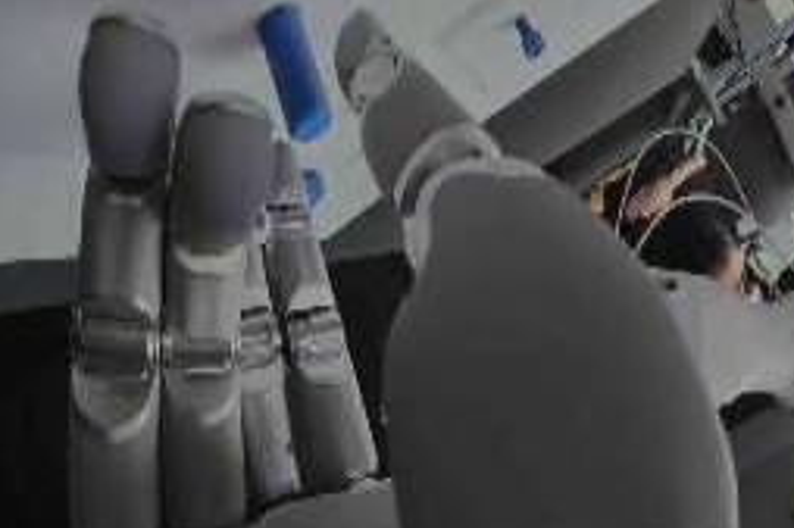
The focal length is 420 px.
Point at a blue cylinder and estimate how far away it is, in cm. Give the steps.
Position in the image: (289, 54)
Endpoints: (275, 10), (314, 135)
Apparent size = sqrt((314 - 275)^2 + (135 - 10)^2) = 131 px
Actual size ≈ 4.0 cm
Depth = focal length * actual size / apparent size = 420 * 4.0 / 131 = 12.8 cm
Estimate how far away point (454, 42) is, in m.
0.220
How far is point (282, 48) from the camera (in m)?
0.131
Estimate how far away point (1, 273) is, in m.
0.216
